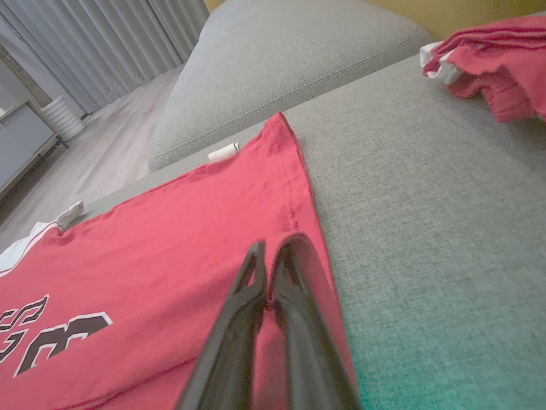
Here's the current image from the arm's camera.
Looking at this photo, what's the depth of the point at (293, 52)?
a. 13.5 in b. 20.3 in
b.
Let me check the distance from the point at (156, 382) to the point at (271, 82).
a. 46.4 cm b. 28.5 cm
a.
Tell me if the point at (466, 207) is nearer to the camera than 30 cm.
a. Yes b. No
a.
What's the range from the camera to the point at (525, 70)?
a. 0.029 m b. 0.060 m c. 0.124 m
c.
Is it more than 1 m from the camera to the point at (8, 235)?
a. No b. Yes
b.
